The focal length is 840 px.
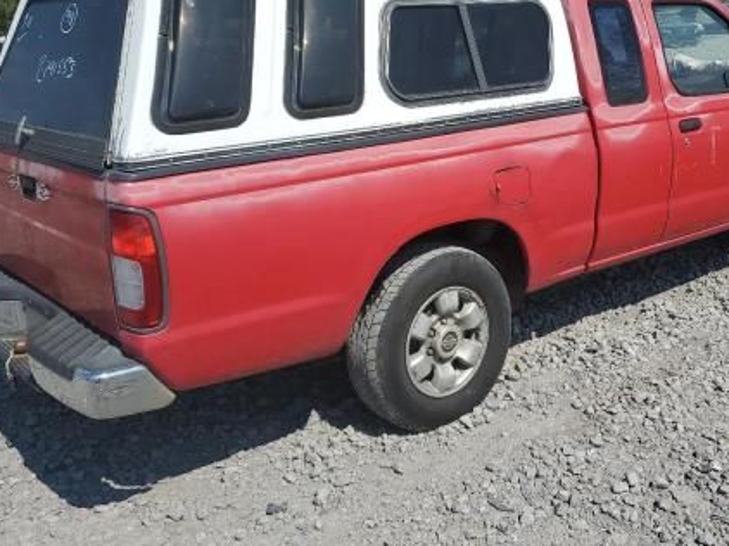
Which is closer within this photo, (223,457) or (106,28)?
(106,28)

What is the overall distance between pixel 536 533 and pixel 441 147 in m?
1.57

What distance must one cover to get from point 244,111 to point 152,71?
1.14 ft

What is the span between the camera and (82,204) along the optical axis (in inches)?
122

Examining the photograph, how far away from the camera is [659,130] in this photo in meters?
4.35

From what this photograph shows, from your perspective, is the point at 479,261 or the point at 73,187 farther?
the point at 479,261

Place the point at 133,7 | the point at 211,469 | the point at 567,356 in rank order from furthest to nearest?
the point at 567,356
the point at 211,469
the point at 133,7

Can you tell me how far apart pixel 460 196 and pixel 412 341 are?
0.67m

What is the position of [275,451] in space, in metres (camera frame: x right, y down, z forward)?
(-0.39, 0.79, 3.84)

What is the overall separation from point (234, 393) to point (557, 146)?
203 centimetres

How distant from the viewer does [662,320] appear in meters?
4.90

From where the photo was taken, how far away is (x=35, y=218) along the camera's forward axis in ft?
11.6

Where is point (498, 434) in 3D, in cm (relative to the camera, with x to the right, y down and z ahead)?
(61, 73, 384)

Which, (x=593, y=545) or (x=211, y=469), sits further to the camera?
(x=211, y=469)

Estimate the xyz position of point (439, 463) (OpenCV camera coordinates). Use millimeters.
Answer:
(323, 811, 3650)

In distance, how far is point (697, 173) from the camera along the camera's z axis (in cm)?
460

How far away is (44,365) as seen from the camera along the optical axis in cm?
331

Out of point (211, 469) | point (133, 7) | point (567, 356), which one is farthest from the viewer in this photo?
point (567, 356)

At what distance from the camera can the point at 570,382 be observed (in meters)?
4.25

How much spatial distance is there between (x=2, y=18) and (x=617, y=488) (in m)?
63.2

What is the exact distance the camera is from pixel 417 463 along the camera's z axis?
3662 millimetres

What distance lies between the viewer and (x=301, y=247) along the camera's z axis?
319 centimetres

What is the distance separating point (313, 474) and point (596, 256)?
1831mm
